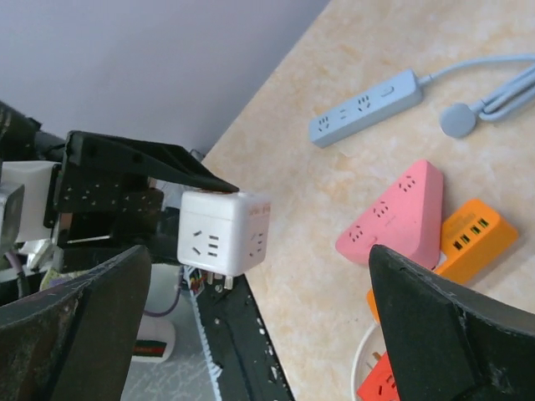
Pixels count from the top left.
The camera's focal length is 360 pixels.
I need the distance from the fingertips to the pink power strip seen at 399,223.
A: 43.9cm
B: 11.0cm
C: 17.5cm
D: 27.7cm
D
